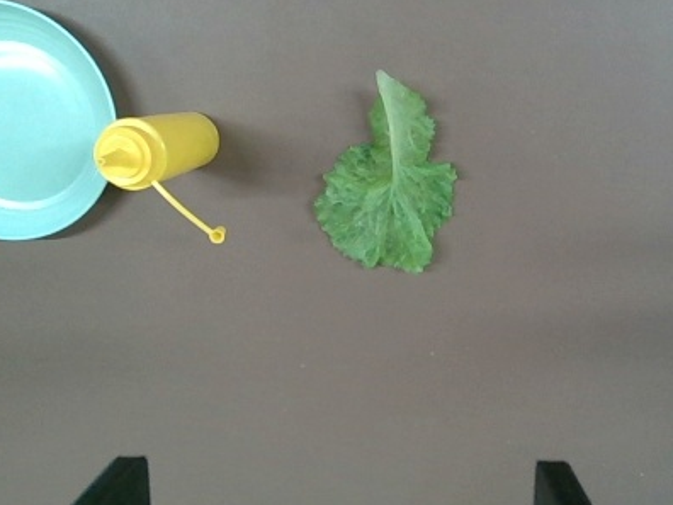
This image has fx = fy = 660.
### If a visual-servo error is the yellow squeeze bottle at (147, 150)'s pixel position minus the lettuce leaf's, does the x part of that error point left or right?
left

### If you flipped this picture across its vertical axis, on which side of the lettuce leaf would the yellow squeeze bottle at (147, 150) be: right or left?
right

